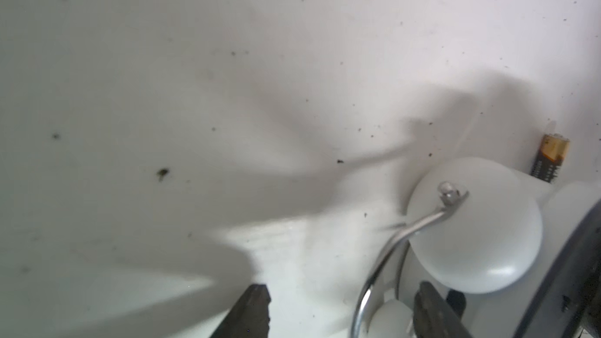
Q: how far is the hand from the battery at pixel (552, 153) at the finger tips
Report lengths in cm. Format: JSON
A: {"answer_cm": 17.2}
